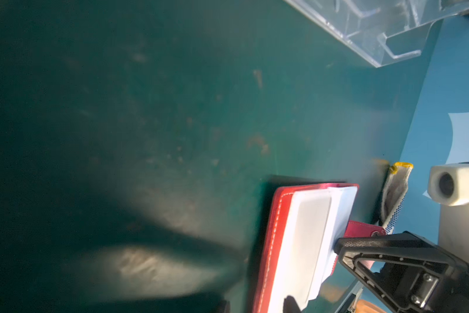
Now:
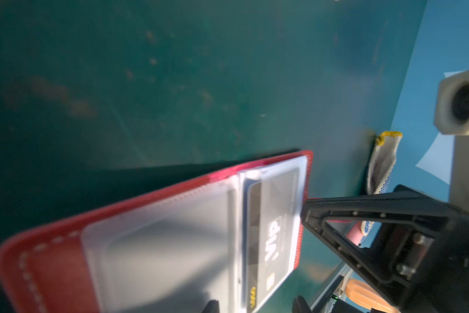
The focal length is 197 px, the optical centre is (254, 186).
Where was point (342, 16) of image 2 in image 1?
[375, 77]
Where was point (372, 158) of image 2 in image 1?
[386, 185]
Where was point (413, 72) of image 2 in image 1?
[420, 110]
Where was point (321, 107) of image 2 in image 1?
[356, 142]
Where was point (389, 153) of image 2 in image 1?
[401, 182]
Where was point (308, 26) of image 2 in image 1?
[356, 88]
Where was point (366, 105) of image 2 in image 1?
[384, 139]
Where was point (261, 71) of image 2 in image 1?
[329, 121]
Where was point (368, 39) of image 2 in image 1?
[390, 89]
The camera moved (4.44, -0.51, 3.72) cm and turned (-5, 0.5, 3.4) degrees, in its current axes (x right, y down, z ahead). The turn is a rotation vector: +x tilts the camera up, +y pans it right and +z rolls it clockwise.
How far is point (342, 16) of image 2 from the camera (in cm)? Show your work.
In image 1: (375, 77)
Lens distortion: small, but non-square pixels can throw off triangulation
Depth by eye ≈ 14.3 cm
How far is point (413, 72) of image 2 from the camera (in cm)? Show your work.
In image 1: (420, 110)
Lens distortion: small, but non-square pixels can throw off triangulation
Depth by eye ≈ 47.2 cm
